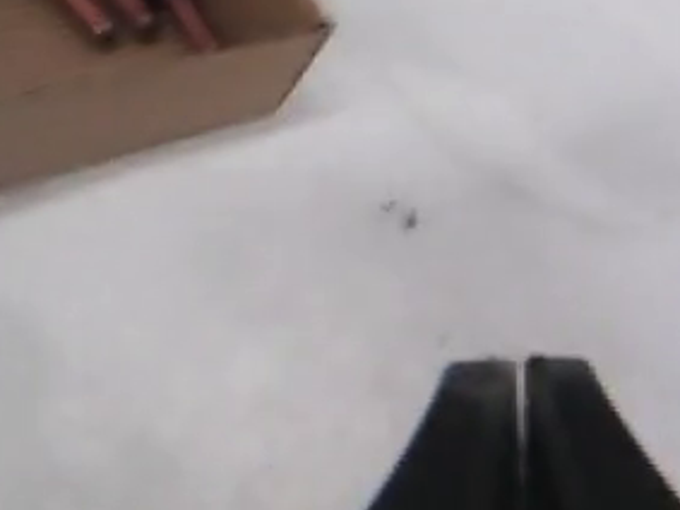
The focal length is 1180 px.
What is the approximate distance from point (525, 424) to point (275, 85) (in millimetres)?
297

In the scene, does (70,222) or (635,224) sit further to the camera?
(635,224)

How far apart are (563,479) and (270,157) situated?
309 mm

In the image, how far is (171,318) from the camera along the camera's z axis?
1.151ft

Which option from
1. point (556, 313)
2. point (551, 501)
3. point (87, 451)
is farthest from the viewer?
point (556, 313)

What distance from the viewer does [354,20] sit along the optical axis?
44.5 cm

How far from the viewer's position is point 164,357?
344 millimetres

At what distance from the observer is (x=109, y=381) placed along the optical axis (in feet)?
1.096

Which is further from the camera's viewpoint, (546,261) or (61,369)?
(546,261)

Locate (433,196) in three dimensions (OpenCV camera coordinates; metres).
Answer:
(0.033, -0.020, 0.417)

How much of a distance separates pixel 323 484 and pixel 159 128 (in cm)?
11.7

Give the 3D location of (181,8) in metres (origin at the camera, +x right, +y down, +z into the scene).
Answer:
(-0.053, -0.083, 0.403)

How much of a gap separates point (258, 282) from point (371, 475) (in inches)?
2.61

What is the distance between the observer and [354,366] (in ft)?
1.209

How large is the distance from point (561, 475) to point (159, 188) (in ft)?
0.949

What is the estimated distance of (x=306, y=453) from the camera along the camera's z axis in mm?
347

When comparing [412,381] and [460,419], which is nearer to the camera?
[460,419]

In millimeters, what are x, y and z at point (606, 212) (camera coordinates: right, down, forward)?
(102, -15, 450)

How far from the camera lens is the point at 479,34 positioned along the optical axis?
0.472 meters

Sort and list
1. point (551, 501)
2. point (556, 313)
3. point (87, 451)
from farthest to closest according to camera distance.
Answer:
point (556, 313), point (87, 451), point (551, 501)

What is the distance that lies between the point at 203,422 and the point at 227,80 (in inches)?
4.08

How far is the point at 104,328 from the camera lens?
341 mm

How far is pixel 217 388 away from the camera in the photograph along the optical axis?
1.135ft
